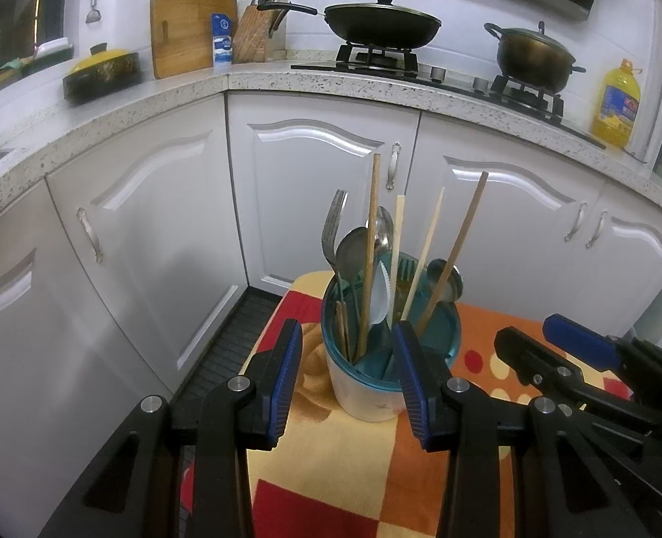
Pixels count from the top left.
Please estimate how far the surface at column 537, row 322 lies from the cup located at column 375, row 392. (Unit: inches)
13.8
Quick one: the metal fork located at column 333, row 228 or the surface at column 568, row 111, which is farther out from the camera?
surface at column 568, row 111
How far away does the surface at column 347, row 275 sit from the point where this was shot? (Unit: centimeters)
25.2
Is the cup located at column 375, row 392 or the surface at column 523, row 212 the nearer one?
cup located at column 375, row 392
